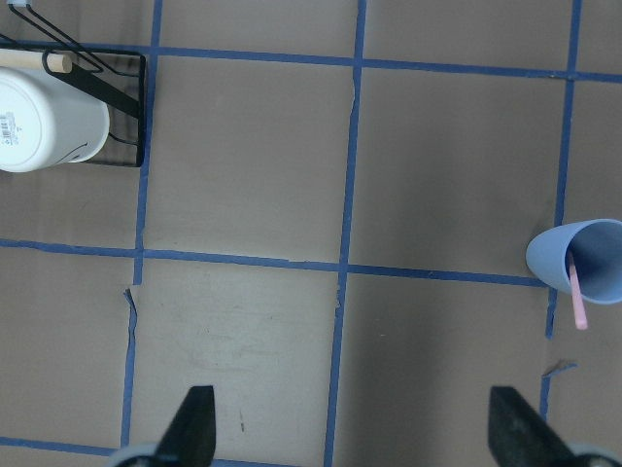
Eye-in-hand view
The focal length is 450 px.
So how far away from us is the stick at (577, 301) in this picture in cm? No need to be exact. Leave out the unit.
41
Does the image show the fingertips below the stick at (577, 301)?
yes
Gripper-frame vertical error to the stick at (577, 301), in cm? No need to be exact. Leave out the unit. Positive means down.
3
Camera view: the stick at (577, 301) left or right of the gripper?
right
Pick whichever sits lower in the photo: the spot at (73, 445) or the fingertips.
the spot at (73, 445)
